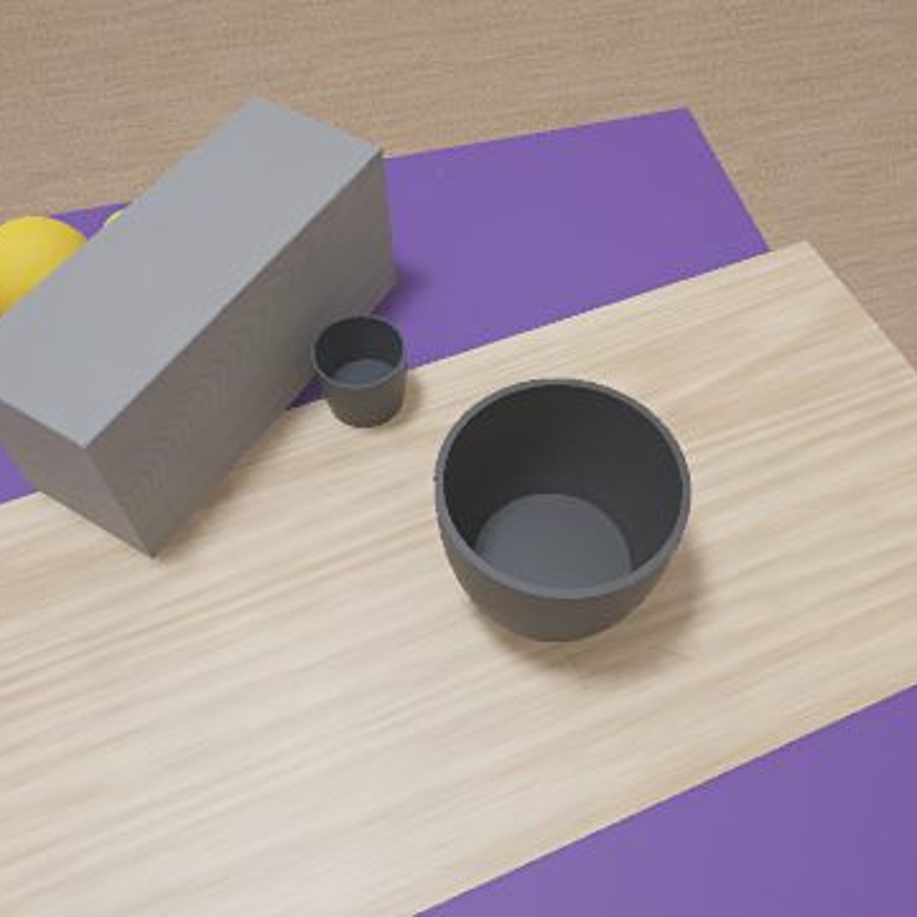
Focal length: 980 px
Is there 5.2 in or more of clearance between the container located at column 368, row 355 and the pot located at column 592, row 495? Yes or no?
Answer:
No
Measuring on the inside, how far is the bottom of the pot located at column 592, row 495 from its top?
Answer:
3.0 in
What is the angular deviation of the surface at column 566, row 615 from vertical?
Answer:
3°
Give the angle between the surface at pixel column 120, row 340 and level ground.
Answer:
0°
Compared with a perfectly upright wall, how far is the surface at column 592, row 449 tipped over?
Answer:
10°
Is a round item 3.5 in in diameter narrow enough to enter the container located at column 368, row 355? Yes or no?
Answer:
No
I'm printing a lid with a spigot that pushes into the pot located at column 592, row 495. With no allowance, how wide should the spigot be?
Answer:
4.1 in
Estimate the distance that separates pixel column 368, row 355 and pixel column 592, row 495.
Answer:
5.9 in
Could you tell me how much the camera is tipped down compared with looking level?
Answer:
57°
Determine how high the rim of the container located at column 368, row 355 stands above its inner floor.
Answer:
1.3 in
